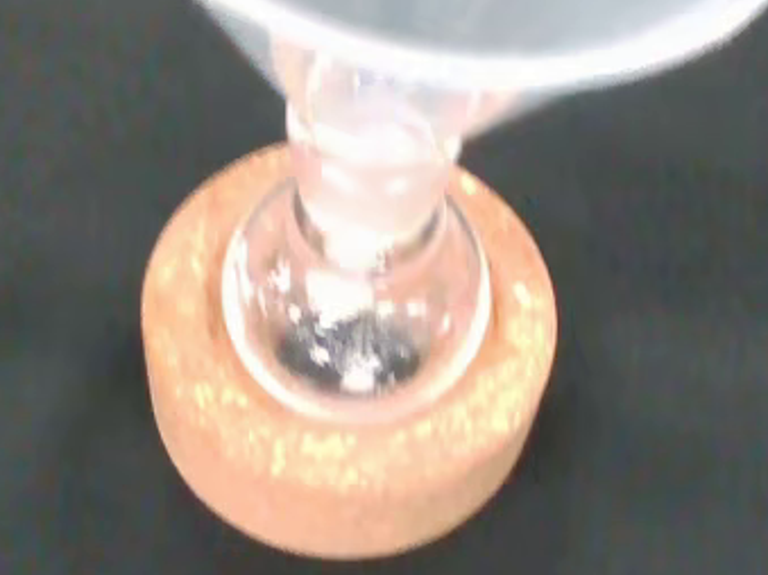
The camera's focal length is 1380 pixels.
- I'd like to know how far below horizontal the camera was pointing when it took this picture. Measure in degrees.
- 59 degrees
